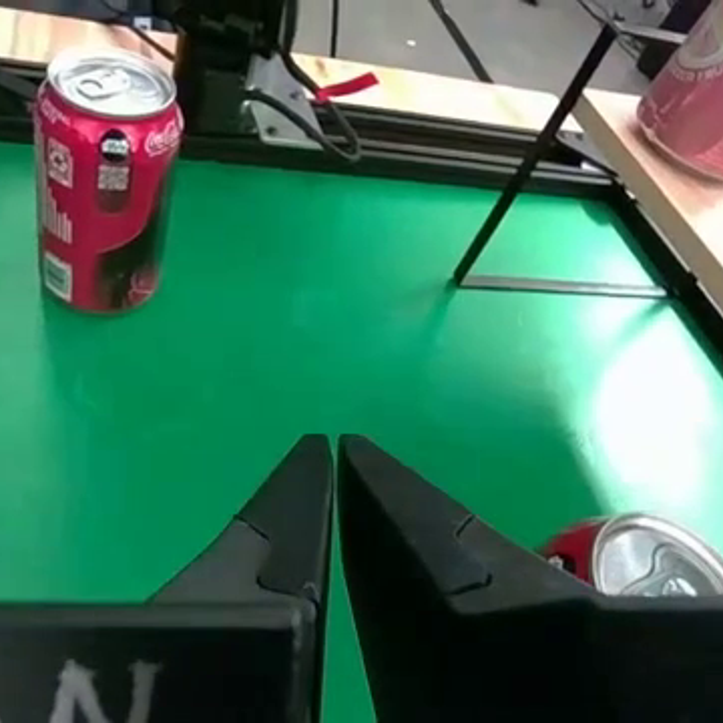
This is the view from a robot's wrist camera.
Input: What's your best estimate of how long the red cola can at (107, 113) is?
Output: roughly 12.5 centimeters
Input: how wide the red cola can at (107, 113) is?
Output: roughly 5.7 centimeters
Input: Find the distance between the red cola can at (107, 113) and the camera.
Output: roughly 26.5 centimeters
